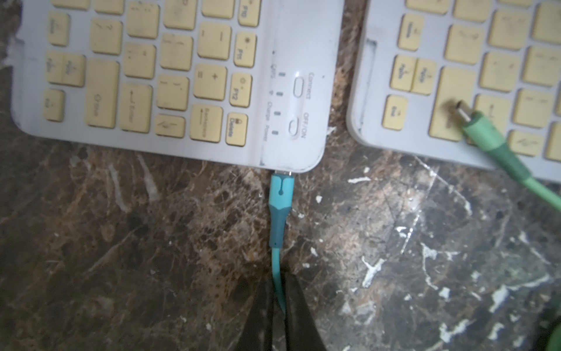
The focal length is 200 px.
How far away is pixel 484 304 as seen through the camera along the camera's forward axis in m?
0.095

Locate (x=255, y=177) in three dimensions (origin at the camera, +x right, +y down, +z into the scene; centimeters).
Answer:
(-1.1, 0.1, 9.6)

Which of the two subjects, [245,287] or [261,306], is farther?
[245,287]

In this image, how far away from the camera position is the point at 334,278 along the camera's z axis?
0.097m

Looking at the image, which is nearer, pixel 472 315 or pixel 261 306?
pixel 261 306

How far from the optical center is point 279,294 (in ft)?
0.310

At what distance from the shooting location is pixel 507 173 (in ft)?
0.271

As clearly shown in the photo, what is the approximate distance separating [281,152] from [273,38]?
0.048 meters

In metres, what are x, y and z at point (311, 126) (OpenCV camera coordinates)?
(0.015, -0.020, 0.089)

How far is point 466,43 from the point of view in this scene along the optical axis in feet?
0.278

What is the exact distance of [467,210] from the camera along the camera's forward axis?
0.304 ft

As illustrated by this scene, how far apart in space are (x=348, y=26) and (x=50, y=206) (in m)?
0.169

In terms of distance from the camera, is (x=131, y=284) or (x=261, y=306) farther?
(x=131, y=284)

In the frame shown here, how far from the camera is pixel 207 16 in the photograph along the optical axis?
0.291ft

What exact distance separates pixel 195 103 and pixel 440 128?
110mm

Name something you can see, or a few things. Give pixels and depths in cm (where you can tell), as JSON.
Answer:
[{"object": "loose green plug", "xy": [479, 127], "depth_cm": 7.8}, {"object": "thin teal charging cable", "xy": [277, 273]}]

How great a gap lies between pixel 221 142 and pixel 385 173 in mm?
78

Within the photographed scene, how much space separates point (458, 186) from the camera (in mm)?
92
